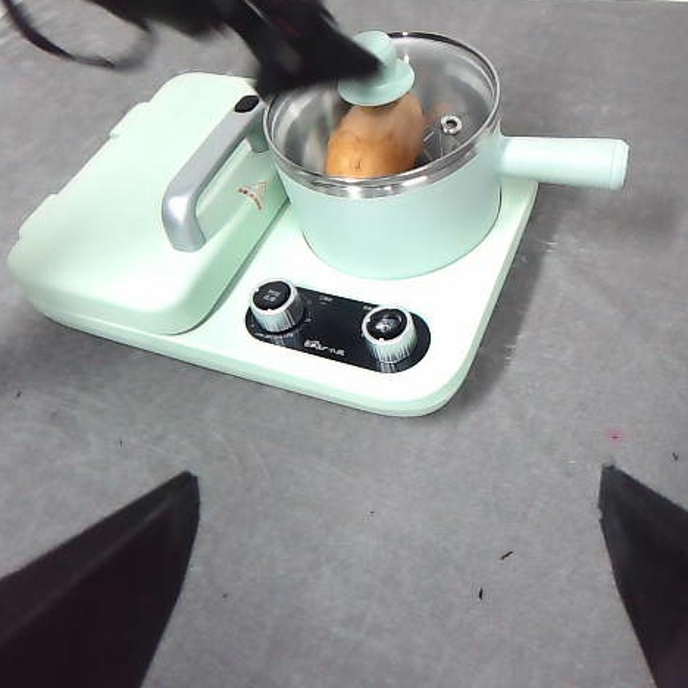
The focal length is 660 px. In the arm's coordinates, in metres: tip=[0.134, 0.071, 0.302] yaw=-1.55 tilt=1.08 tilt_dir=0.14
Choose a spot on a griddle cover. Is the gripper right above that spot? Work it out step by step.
Griddle cover: at (131, 225)
Where the gripper would land: below the image
Offset right in the image ≈ -0.237 m
Offset up in the image ≈ 0.315 m
Image right, in the arm's axes = (cos(yaw), sin(yaw)) = (cos(-1.55), sin(-1.55)) = (0.021, -1.000)
Image up, in the arm's axes = (-sin(yaw), cos(yaw)) = (1.000, 0.021)
Move = offset right × image right + offset up × image up = -0.237 × (0.021, -1.000) + 0.315 × (1.000, 0.021) = (0.310, 0.244) m
Goal = tip + move = (0.134, 0.071) + (0.310, 0.244) = (0.444, 0.315) m
Length of the move = √(0.310² + 0.244²) = 0.395 m
Lined up (within 0.02 m)? 0.395 ≥ 0.02, so no
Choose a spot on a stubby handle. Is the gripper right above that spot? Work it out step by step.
Stubby handle: at (565, 160)
Where the gripper would land: below the image
Offset right in the image ≈ 0.072 m
Offset up in the image ≈ 0.302 m
Image right, in the arm's axes = (cos(yaw), sin(yaw)) = (cos(-1.55), sin(-1.55)) = (0.021, -1.000)
Image up, in the arm's axes = (-sin(yaw), cos(yaw)) = (1.000, 0.021)
Move = offset right × image right + offset up × image up = 0.072 × (0.021, -1.000) + 0.302 × (1.000, 0.021) = (0.304, -0.066) m
Goal = tip + move = (0.134, 0.071) + (0.304, -0.066) = (0.438, 0.005) m
Length of the move = √(0.304² + (-0.066)²) = 0.311 m
Lined up (within 0.02 m)? 0.311 ≥ 0.02, so no
